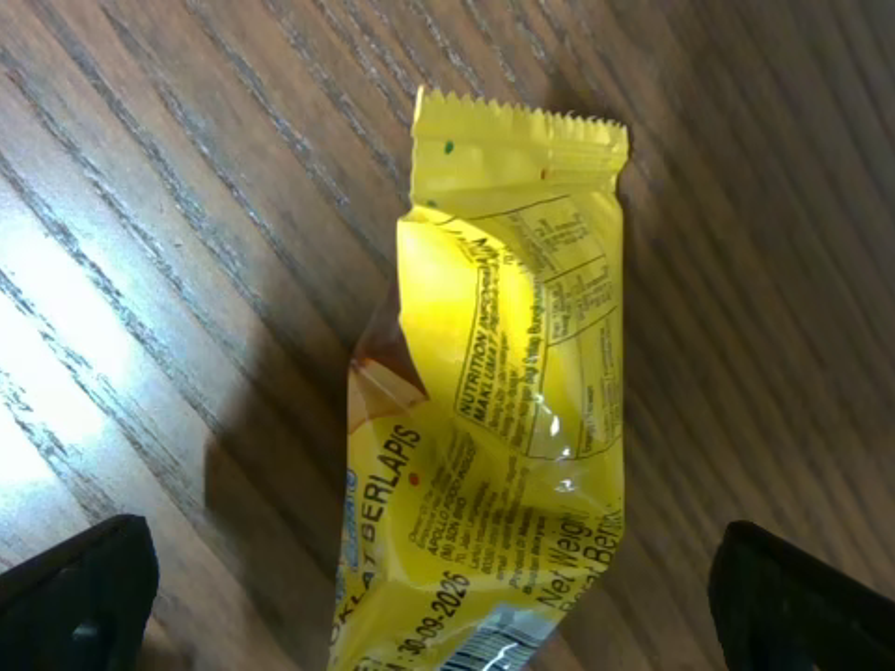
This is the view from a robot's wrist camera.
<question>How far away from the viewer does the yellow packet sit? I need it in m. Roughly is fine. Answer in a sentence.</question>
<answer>From where the picture was taken, the yellow packet is about 0.09 meters away.</answer>
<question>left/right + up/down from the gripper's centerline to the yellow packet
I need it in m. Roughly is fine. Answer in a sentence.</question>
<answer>Along its own axes, the gripper should go toward the yellow packet by 0.01 meters right and 0.03 meters up.</answer>
